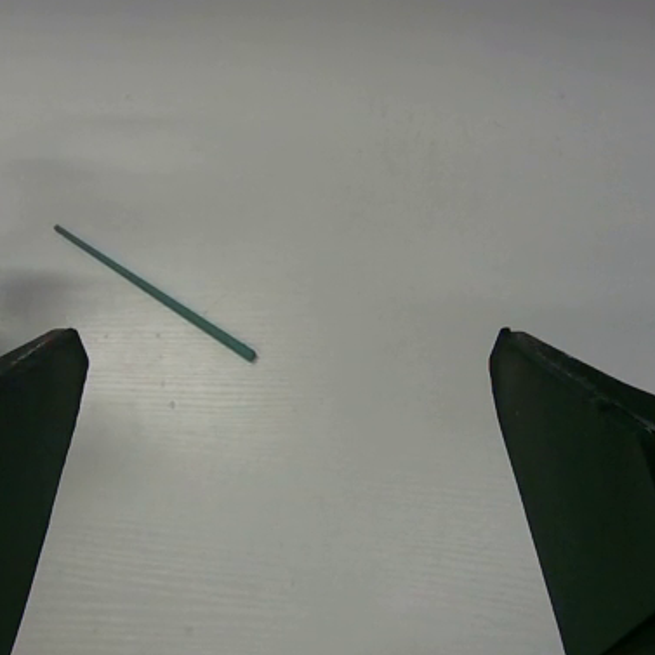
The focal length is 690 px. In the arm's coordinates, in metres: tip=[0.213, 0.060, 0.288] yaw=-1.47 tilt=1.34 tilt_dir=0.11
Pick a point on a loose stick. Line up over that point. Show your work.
Loose stick: at (155, 294)
Going straight down, the gripper lands at: (325, 511)
Error right in the image ≈ -0.115 m
Error up in the image ≈ 0.145 m
Image right, in the arm's axes = (cos(yaw), sin(yaw)) = (cos(-1.47), sin(-1.47)) = (0.101, -0.995)
Image up, in the arm's axes = (-sin(yaw), cos(yaw)) = (0.995, 0.101)
Move = error right × image right + error up × image up = -0.115 × (0.101, -0.995) + 0.145 × (0.995, 0.101) = (0.133, 0.129) m
Goal = tip + move = (0.213, 0.060) + (0.133, 0.129) = (0.346, 0.189) m
Length of the move = √(0.133² + 0.129²) = 0.185 m
Already lined up (within 0.02 m)? 0.185 ≥ 0.02, so no
